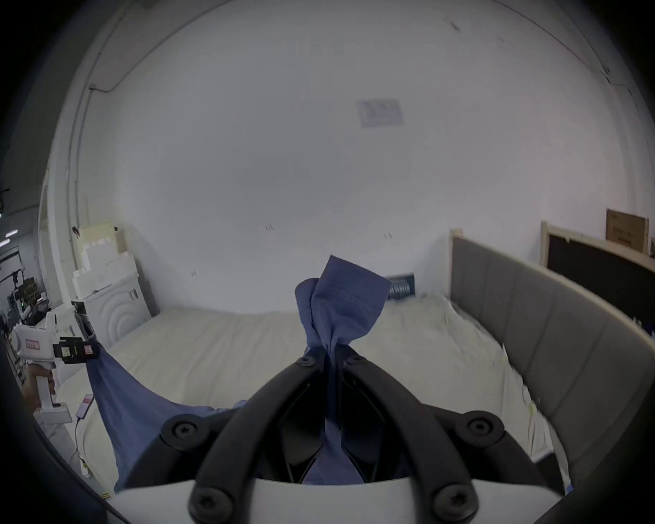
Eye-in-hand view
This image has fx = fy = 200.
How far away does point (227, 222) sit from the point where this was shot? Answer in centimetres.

roughly 106.5 cm

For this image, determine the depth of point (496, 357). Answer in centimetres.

roughly 42.6 cm

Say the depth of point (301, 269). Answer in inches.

roughly 42.8 in

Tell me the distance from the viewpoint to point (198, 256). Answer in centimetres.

roughly 114.8 cm

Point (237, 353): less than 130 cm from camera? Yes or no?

yes

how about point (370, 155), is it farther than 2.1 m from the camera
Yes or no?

no

